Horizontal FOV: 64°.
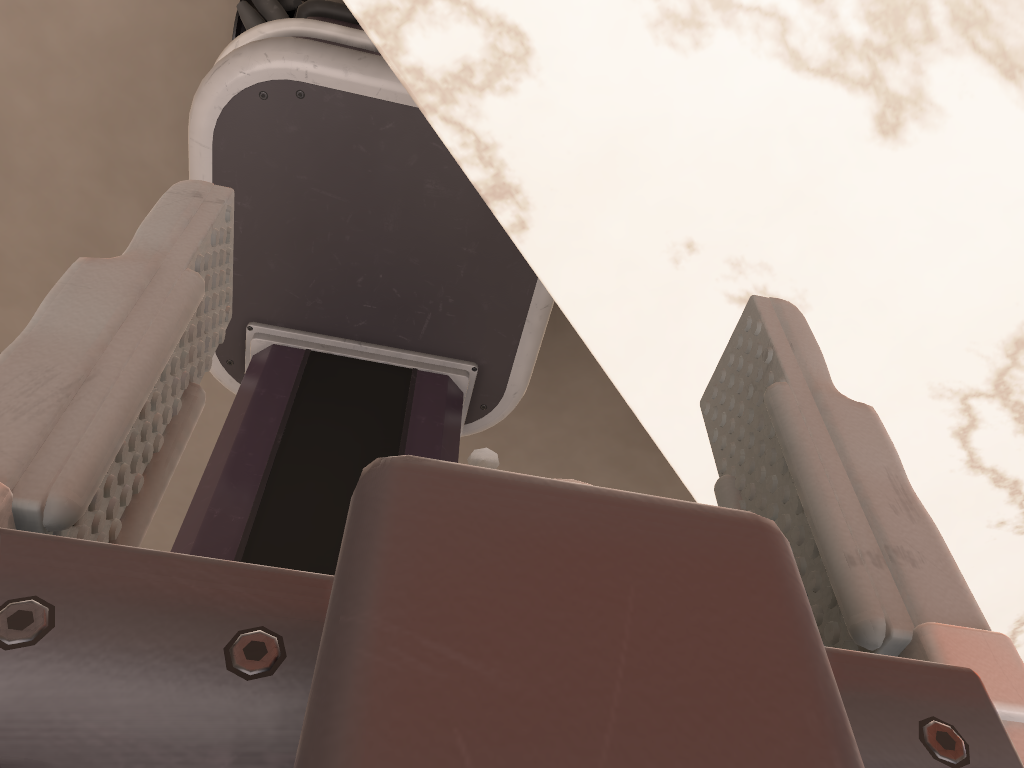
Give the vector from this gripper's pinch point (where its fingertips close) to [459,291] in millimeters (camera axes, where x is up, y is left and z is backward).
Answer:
(87, 53, -749)

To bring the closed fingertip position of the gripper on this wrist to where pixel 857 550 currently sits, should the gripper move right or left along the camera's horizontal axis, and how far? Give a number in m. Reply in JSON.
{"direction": "right", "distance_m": 0.049}

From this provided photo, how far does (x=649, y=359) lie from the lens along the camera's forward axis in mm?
346

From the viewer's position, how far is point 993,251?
31.3 centimetres

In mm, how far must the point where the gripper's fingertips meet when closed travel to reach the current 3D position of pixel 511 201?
153

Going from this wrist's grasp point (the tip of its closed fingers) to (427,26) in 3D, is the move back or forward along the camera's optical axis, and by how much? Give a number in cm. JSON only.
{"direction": "forward", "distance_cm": 10.6}

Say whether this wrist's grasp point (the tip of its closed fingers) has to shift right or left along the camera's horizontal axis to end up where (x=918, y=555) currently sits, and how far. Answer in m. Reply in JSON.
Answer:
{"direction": "right", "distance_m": 0.057}

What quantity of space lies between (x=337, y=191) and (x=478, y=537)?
2.710 feet

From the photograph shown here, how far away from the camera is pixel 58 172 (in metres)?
1.085

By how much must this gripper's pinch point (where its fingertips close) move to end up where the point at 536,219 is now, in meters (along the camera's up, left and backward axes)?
(0.046, -0.014, -0.148)

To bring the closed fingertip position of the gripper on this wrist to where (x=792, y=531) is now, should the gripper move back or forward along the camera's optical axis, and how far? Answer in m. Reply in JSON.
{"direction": "back", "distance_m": 0.035}

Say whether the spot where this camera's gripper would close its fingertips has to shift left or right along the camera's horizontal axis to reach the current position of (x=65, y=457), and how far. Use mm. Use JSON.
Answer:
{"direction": "left", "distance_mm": 44}

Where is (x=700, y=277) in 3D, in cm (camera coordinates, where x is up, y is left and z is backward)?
(4.2, -7.3, -32.1)

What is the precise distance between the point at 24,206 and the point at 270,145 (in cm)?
52.8

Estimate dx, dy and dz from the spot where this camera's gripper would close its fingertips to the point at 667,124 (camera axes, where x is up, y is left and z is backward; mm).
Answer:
(74, -58, -126)

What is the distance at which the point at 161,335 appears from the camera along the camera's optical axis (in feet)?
0.359

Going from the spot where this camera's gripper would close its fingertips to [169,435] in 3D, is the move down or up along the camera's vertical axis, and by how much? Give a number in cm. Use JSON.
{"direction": "down", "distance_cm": 2.3}

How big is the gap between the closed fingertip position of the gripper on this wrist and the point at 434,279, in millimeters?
750

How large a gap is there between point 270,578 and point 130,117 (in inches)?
44.37

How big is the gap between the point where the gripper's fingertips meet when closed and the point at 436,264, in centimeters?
74.0
